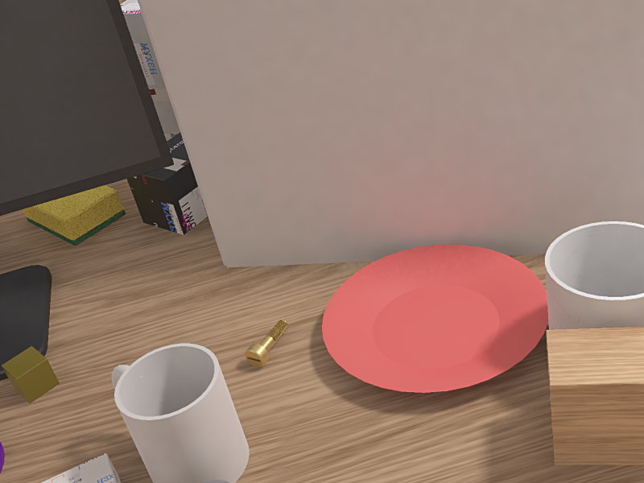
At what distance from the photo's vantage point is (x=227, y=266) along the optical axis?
810 mm

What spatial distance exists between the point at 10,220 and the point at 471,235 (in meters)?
0.56

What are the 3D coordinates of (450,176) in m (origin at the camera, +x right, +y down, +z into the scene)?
(0.109, -0.055, 0.703)

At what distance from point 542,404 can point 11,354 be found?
0.46m

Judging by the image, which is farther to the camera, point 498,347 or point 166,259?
point 166,259

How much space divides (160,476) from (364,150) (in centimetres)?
31.0

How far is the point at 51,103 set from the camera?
2.296 ft

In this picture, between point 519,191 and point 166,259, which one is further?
point 166,259

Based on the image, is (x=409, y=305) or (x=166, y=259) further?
(x=166, y=259)

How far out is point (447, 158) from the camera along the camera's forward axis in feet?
2.27

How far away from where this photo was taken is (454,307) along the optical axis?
68.8 cm

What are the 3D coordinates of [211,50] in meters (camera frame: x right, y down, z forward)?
(-0.090, -0.156, 0.677)

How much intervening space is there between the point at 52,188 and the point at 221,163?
152 millimetres

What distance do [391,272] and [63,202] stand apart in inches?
15.85

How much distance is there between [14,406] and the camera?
702mm

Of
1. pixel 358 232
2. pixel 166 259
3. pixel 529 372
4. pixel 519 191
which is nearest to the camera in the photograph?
pixel 529 372

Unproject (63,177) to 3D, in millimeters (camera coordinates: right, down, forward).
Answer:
(-229, -57, 736)

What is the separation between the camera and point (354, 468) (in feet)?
1.89

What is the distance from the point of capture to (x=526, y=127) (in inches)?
26.10

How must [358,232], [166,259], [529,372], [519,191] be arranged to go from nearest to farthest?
1. [529,372]
2. [519,191]
3. [358,232]
4. [166,259]

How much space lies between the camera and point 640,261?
1.992 feet

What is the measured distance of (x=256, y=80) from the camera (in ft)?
2.25

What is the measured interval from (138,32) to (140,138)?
275mm
